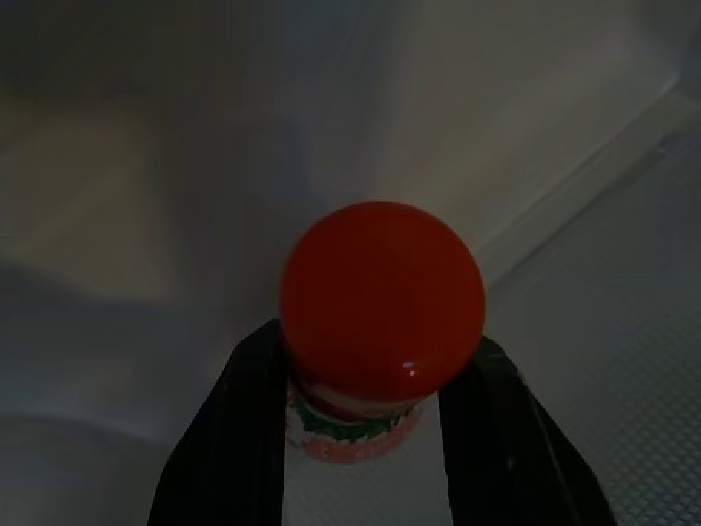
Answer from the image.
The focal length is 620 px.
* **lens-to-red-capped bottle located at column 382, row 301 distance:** 7.8 cm
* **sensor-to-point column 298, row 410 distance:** 9.5 cm
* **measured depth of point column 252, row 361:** 8.5 cm
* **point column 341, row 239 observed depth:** 8.2 cm
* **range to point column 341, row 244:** 8.2 cm
